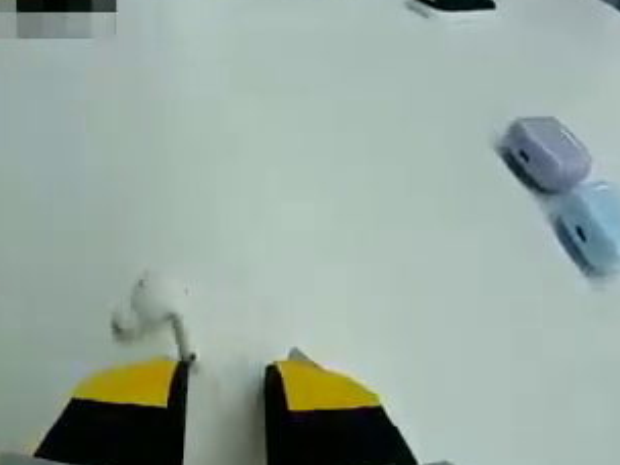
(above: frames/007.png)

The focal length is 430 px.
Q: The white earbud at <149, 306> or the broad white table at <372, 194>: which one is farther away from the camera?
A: I'd go with the broad white table.
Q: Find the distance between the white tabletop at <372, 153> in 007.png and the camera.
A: Somewhere near 8.4 inches.
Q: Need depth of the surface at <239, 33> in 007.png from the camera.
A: Approximately 11.2 inches.
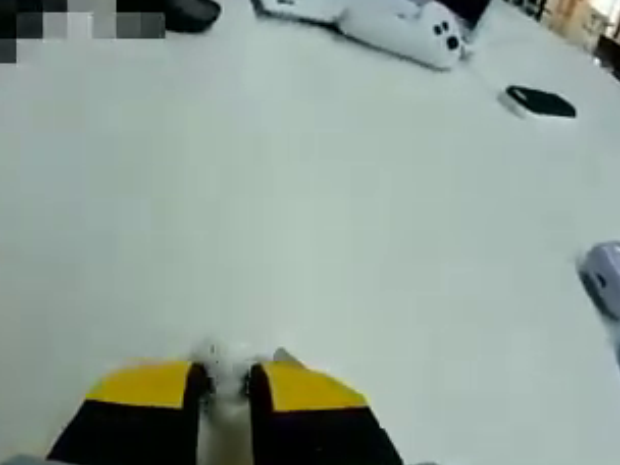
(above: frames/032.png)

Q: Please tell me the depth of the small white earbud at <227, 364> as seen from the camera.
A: 5.2 inches, roughly.
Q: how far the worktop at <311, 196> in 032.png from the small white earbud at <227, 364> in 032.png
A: About 3.8 inches apart.
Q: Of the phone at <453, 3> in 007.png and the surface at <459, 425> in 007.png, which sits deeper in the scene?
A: Probably the phone at <453, 3> in 007.png.
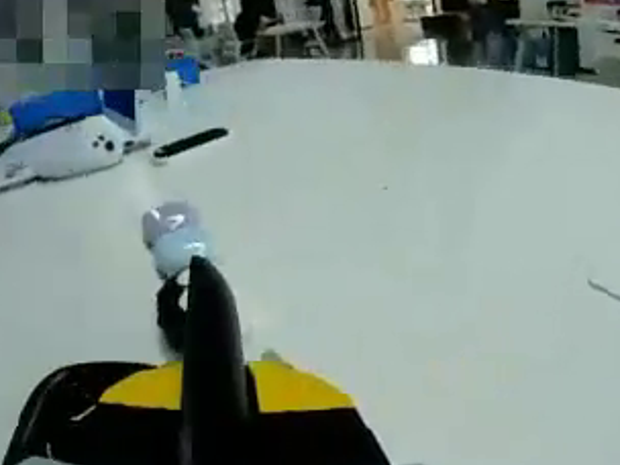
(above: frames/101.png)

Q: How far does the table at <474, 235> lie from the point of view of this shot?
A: It's 12.3 inches away.
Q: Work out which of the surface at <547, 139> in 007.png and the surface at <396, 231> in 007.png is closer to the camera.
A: That would be the surface at <396, 231> in 007.png.
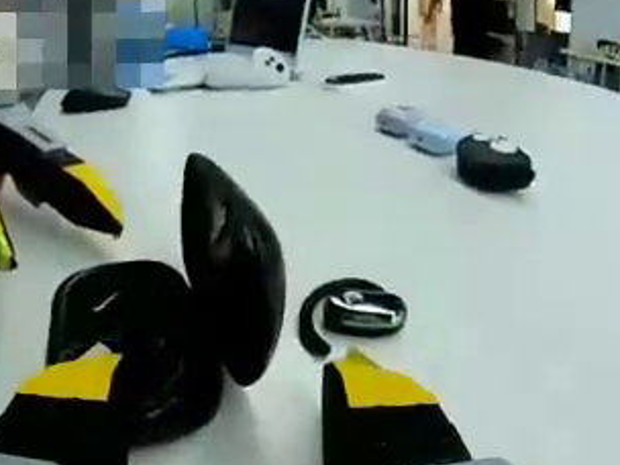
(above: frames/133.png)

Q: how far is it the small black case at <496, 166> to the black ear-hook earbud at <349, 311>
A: ~7.0 inches
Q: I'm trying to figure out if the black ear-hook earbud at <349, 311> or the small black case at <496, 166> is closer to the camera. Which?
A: Closer: the black ear-hook earbud
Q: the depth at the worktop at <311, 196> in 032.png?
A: Roughly 8.0 inches.
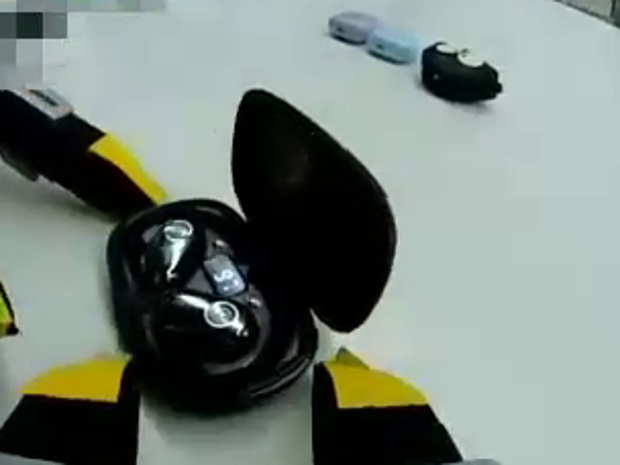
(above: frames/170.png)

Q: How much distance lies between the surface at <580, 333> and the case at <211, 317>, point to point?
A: Best guess: 5.9 inches.
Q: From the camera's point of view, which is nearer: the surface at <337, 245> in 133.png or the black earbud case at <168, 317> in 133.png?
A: Closer: the black earbud case at <168, 317> in 133.png
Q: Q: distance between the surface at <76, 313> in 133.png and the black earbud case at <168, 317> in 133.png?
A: About 1.4 inches apart.
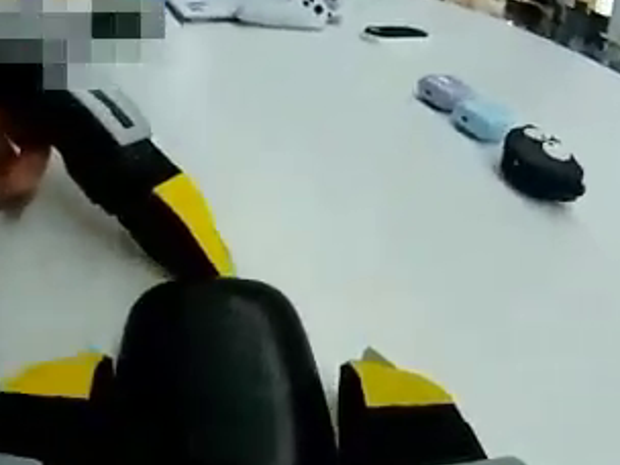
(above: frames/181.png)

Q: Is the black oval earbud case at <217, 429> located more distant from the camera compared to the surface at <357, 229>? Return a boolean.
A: false
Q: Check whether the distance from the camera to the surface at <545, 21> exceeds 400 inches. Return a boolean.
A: false
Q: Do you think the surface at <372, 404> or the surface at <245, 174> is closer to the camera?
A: The surface at <372, 404> sits closer.
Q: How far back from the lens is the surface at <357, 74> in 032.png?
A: I'd say 13.0 inches.
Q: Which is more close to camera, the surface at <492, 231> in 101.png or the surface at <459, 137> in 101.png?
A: It looks like the surface at <492, 231> in 101.png is nearer.
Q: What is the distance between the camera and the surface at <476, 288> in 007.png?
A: About 6.6 inches from the camera.
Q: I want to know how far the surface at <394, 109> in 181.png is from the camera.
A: 13.8 inches.
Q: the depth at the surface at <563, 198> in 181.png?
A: It's about 9.8 inches away.
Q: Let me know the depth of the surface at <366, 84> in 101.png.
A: It's roughly 34.5 inches from the lens.
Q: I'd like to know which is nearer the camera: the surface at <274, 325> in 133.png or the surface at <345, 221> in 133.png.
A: That's the surface at <274, 325> in 133.png.
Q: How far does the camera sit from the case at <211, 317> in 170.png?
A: About 5.0 inches from the camera.
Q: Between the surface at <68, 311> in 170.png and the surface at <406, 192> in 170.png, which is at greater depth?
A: The farther one is the surface at <406, 192> in 170.png.
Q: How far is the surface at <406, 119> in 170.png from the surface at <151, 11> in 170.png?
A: ~14.5 inches
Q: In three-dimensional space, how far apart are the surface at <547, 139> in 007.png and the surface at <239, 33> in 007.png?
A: Straight line: 8.6 inches.
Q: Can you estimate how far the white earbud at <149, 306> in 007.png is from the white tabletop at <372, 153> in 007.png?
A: Best guess: 5.1 inches.
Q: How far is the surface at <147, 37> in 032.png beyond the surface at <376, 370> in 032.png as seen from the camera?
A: 5.6 inches behind.
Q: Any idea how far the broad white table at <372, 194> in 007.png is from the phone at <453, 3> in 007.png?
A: They're about 12.0 inches apart.
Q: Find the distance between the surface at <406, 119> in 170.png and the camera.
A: It's 11.0 inches away.
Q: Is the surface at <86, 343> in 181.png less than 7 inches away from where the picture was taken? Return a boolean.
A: true
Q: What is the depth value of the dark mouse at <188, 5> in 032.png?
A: Roughly 11.7 inches from the viewpoint.
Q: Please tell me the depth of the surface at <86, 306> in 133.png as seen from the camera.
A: Looks like 5.9 inches.
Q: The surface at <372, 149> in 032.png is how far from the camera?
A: About 9.9 inches.
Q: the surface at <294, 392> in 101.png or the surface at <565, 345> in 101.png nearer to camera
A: The surface at <294, 392> in 101.png.
